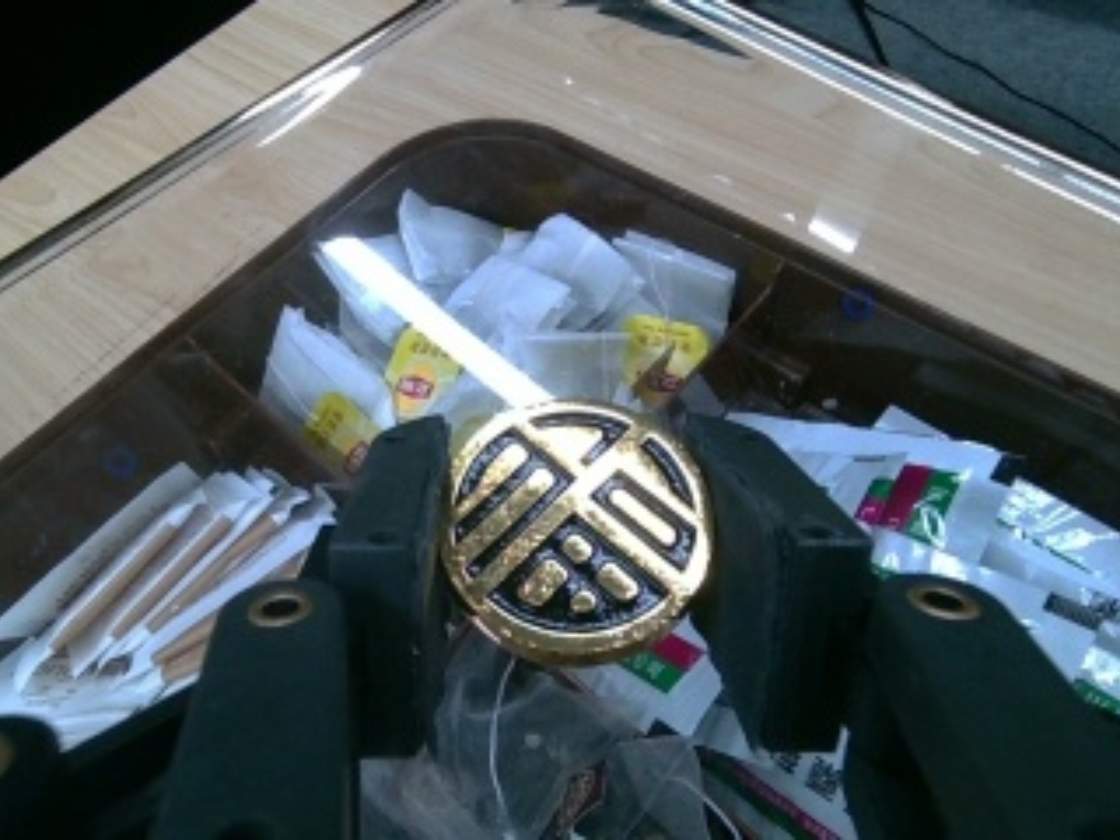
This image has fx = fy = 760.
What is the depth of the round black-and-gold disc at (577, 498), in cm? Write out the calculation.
Real size ~ 3.3 cm
Edges: (577, 404), (577, 663)
Apparent size = 663 - 404 = 259 px
Depth = focal length * real size / apparent size = 760 * 3.3 / 259 = 9.7 cm
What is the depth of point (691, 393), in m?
0.21
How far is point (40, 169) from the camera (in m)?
0.38
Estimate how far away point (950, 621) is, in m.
0.07
